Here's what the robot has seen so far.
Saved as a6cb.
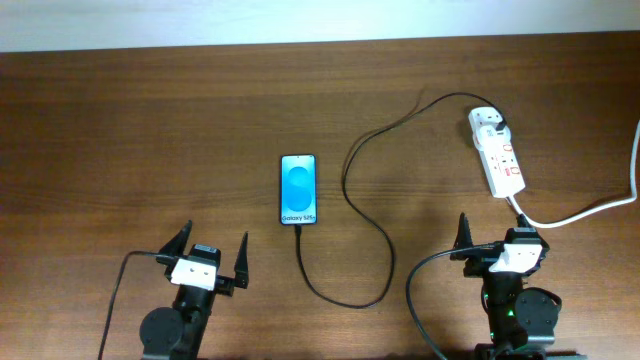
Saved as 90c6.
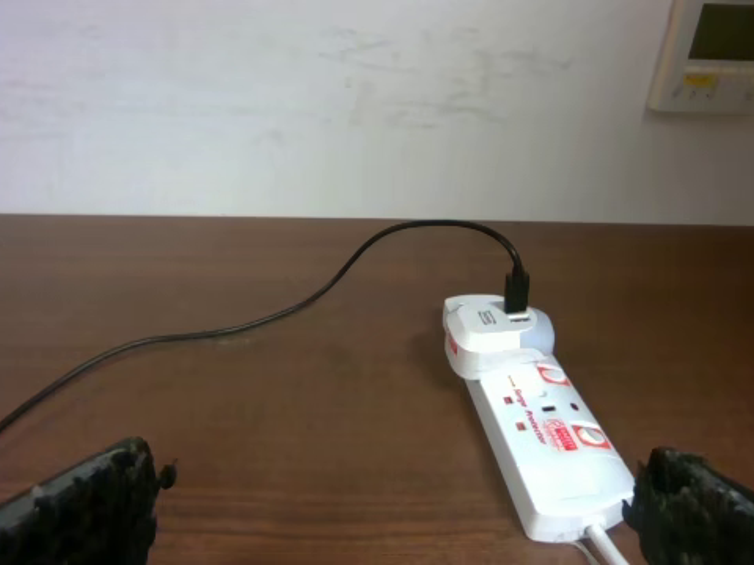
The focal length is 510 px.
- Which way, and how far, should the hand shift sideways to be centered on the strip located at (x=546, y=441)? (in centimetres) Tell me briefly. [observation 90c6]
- Close to 8.1 cm right.
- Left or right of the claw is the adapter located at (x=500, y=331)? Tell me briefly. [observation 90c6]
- Right, as far as I can tell.
